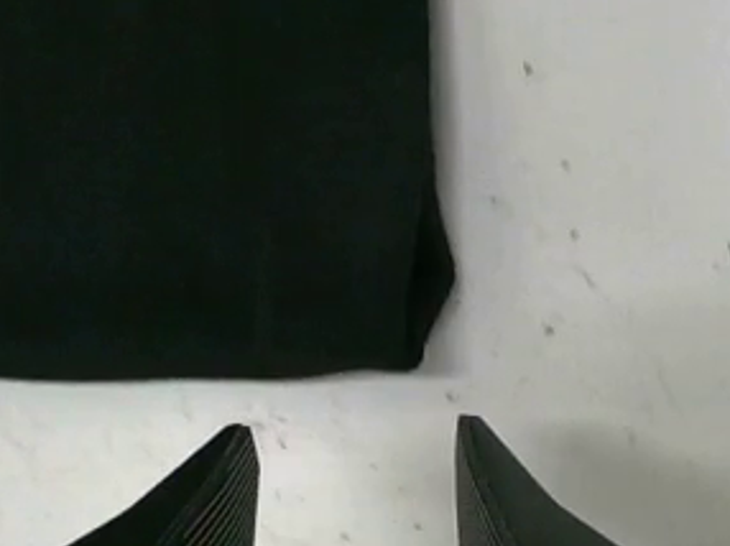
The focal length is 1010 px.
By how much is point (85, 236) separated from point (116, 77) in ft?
0.13

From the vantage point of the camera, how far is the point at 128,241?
243 mm

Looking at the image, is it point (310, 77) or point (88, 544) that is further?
point (310, 77)

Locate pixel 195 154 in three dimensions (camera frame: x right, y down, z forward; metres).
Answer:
(-0.038, -0.027, 0.228)

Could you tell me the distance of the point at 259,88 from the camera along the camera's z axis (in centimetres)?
21.7

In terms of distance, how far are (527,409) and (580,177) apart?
0.04 m

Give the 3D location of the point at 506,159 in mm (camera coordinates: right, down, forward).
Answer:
(26, -21, 184)

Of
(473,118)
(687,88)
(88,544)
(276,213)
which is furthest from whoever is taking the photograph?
(276,213)

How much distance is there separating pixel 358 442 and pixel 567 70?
8.5 centimetres

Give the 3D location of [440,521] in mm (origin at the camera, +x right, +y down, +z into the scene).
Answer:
(15, 49, 196)

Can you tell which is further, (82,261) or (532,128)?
(82,261)

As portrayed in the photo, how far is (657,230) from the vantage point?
168mm

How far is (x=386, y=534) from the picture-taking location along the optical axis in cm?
20.4

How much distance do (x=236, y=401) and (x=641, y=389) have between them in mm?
95

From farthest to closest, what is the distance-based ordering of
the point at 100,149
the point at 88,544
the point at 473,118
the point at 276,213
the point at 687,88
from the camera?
the point at 100,149
the point at 276,213
the point at 473,118
the point at 687,88
the point at 88,544

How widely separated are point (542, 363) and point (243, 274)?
7.3 cm

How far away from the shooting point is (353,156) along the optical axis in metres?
0.20

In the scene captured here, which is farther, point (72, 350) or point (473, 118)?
point (72, 350)

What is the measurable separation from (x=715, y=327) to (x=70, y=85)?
16.8 centimetres

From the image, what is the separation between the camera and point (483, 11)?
186 millimetres

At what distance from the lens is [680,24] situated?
0.541 feet

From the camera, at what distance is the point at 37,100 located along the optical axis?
261 millimetres

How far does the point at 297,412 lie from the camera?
216 mm
